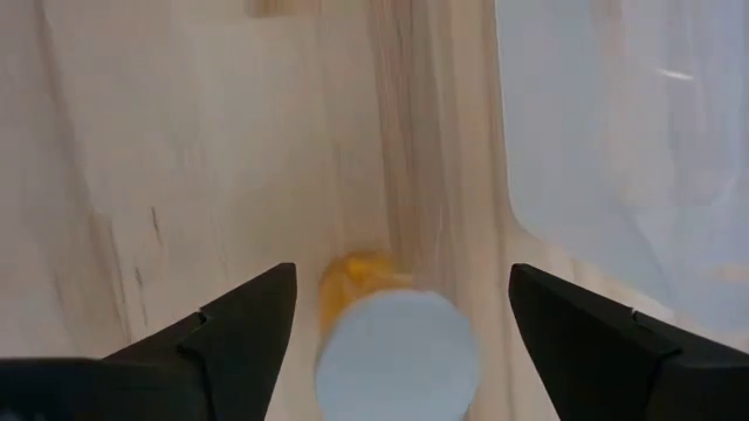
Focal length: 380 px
- Fingertips to the white cap: how far? Report lengths in mm.
= 30
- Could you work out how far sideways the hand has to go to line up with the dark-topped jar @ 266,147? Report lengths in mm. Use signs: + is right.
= No dark-topped jar in this image.
